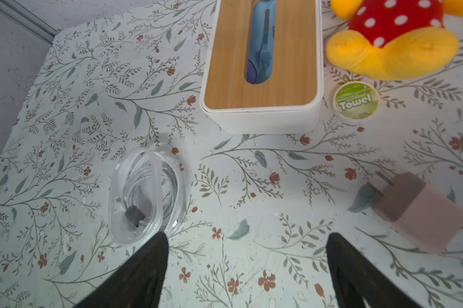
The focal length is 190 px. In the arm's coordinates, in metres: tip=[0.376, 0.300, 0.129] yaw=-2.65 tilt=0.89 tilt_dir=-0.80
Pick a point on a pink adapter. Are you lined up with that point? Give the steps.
Pink adapter: at (420, 211)
Going straight down, the gripper lands at: (282, 232)
Gap right in the image ≈ 0.114 m
Gap up in the image ≈ 0.017 m
Image right, in the arm's axes = (cos(yaw), sin(yaw)) = (cos(-2.65), sin(-2.65)) = (-0.882, -0.472)
Image up, in the arm's axes = (-sin(yaw), cos(yaw)) = (0.472, -0.882)
Move = gap right × image right + gap up × image up = 0.114 × (-0.882, -0.472) + 0.017 × (0.472, -0.882) = (-0.093, -0.069) m
New position = tip + move = (0.376, 0.300) + (-0.093, -0.069) = (0.283, 0.231) m
Length of the move = √((-0.093)² + (-0.069)²) = 0.116 m
Lined up (within 0.02 m)? 0.116 ≥ 0.02, so no
